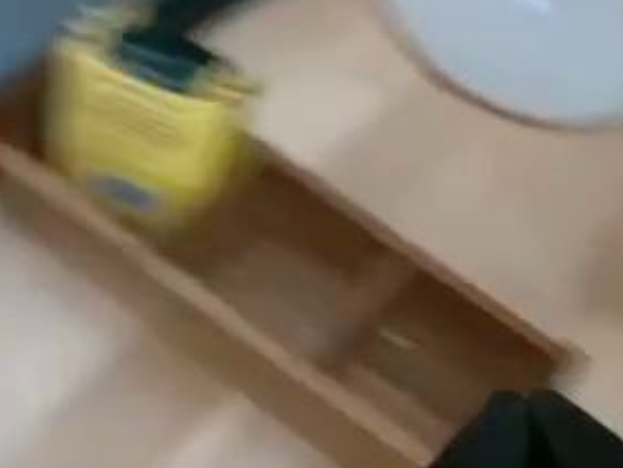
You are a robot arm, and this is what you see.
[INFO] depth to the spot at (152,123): 305 mm.
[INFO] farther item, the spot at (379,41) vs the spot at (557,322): The spot at (379,41).
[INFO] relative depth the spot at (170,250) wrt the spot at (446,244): -61 mm.
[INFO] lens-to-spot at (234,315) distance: 272 mm.
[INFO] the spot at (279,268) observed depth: 334 mm.
